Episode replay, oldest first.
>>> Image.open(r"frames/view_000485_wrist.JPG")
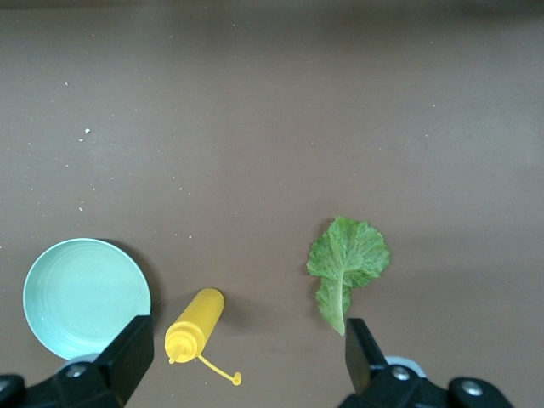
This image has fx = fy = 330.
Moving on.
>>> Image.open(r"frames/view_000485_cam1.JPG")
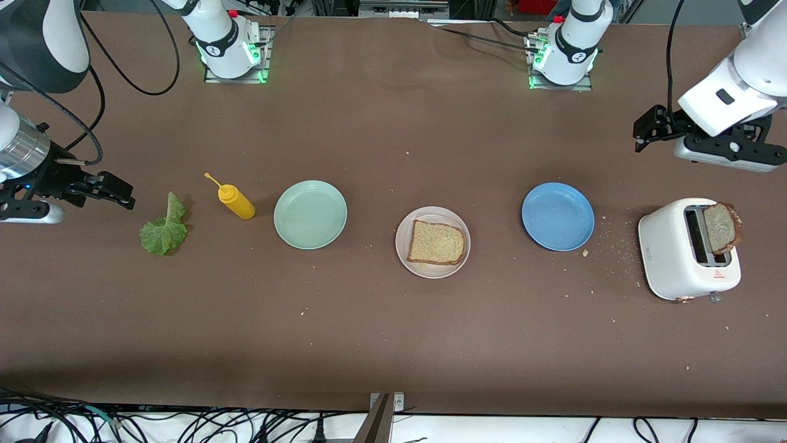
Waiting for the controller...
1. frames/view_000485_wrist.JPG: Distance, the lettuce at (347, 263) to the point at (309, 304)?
About 9.2 centimeters, straight-line.
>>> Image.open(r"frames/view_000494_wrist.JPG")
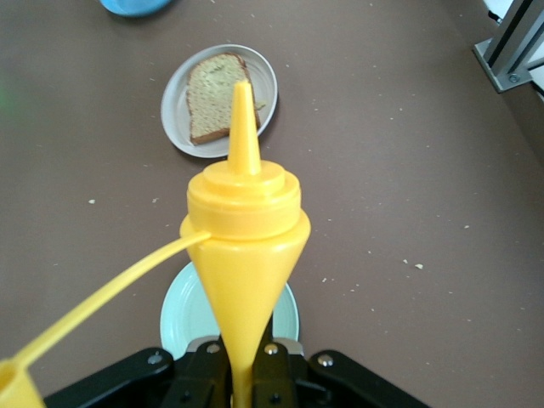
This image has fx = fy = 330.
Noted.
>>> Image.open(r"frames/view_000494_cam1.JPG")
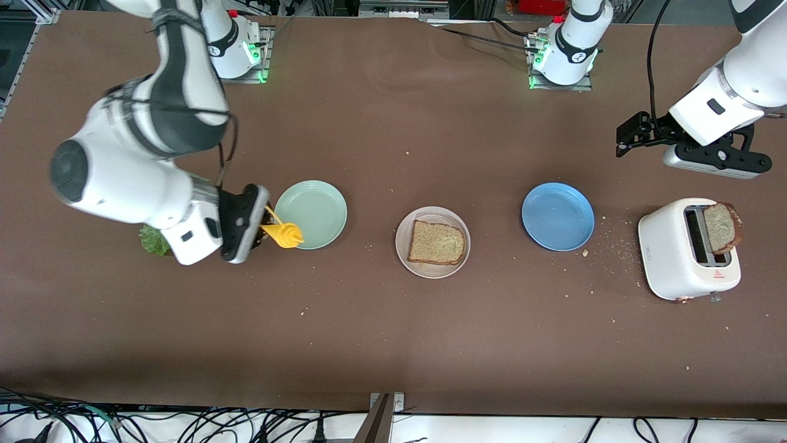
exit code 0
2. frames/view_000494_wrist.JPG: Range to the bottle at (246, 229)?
The depth is 10.2 centimeters.
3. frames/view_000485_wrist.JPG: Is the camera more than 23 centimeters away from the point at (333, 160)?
Yes.
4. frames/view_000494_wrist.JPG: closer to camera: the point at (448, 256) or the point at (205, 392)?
The point at (205, 392), I think.
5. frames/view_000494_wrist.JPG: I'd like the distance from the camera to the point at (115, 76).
62.5 centimeters or so.
